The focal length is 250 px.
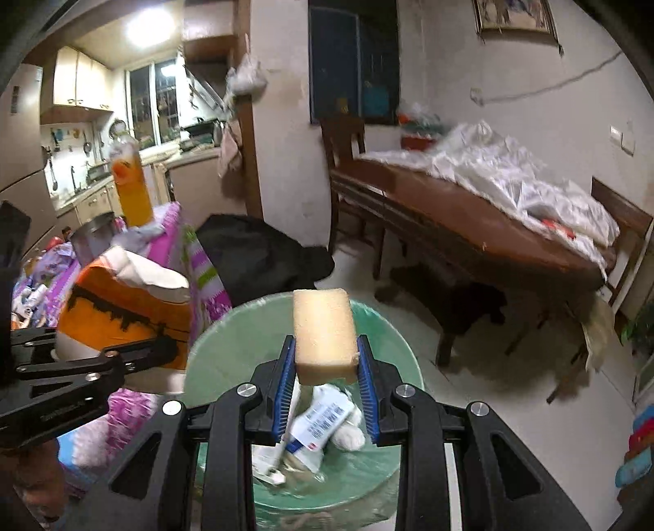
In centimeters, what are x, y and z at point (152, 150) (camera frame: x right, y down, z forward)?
(-237.3, -175.6, 247.2)

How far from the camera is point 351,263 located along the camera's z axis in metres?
1.71

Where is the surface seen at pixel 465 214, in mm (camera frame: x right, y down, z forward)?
(316, -146, 495)

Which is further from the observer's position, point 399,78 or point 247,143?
point 399,78

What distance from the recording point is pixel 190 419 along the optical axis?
0.225 feet

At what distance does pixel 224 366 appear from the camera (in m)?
0.28

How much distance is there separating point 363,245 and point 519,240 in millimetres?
1504

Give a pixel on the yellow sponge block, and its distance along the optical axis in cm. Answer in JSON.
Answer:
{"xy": [323, 331], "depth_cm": 12.8}

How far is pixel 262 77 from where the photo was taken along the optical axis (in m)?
1.04

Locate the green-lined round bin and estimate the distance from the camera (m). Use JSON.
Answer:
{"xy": [221, 343], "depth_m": 0.278}

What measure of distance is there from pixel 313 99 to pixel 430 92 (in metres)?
0.99

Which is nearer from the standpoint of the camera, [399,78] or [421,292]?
[421,292]

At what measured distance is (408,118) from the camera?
1.50 meters

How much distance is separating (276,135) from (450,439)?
5.197ft

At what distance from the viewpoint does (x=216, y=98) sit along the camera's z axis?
1.67 meters

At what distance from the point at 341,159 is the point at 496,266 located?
138.5cm

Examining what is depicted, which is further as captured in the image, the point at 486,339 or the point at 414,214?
the point at 486,339

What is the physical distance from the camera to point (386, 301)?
137.1 cm

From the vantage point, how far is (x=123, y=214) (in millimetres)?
517
